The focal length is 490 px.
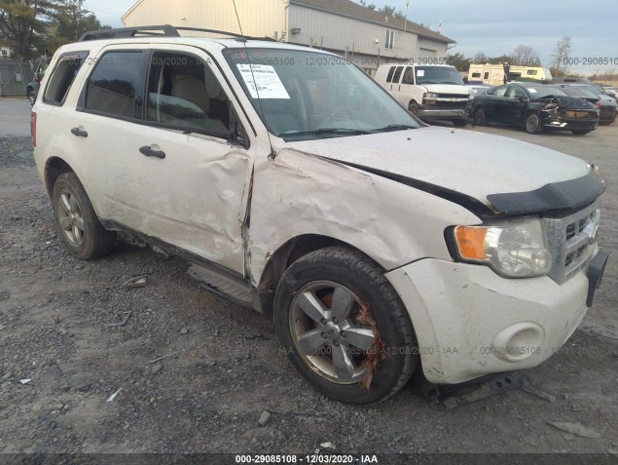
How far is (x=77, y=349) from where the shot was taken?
10.4 ft

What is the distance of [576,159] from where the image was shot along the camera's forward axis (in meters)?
3.03

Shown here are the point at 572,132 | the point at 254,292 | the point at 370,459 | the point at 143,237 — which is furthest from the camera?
the point at 572,132

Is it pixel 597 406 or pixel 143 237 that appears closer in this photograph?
pixel 597 406

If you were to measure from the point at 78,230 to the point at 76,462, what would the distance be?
2.70 meters

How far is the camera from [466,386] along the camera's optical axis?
2586mm

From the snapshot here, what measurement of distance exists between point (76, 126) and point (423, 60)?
35.1m

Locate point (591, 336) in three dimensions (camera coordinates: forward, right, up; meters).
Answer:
(3.38, 1.94, -0.72)

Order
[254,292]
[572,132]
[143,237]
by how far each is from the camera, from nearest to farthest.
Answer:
[254,292] → [143,237] → [572,132]

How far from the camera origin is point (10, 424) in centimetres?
248

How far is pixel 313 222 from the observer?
250 centimetres

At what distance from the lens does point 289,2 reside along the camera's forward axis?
28.5 metres

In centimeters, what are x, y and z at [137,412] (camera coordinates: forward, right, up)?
(259, -90, -95)

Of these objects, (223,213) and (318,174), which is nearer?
(318,174)

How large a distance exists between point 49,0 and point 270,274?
4615 centimetres

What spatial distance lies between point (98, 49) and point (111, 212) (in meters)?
1.39

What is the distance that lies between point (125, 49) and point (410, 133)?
2.30m

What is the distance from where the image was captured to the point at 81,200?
13.9 feet

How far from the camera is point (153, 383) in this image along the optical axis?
112 inches

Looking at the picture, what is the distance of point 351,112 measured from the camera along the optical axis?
3.44 metres

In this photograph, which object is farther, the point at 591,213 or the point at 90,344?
the point at 90,344

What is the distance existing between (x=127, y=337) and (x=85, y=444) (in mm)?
1023

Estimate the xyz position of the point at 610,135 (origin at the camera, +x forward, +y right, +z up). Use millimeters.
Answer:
(16971, 10417, 3327)
